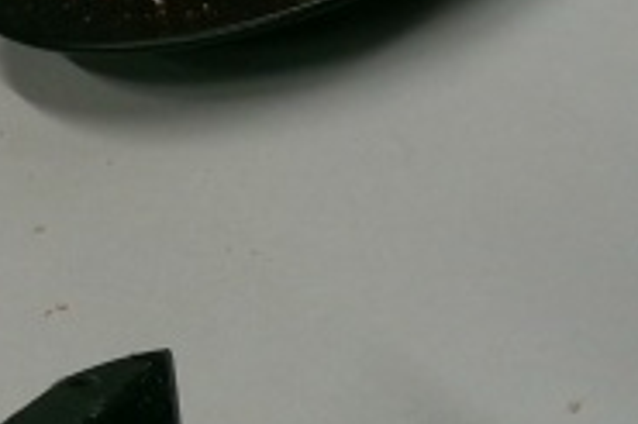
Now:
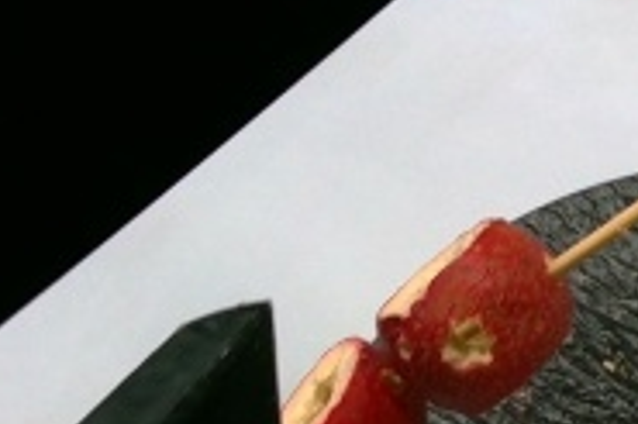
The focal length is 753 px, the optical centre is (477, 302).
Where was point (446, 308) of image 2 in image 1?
moved
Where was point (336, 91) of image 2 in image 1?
out of view
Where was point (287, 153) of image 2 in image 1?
out of view
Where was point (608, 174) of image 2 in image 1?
out of view
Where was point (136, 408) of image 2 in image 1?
on the gripper
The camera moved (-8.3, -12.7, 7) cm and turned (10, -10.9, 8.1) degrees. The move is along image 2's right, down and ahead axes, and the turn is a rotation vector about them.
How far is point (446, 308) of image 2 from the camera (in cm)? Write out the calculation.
Match in image 1: it moved, so can't triangulate
Depth by eye: about 12.0 cm
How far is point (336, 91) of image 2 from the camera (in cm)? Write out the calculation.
Match in image 1: out of view, so can't triangulate
Depth by eye: about 48.7 cm
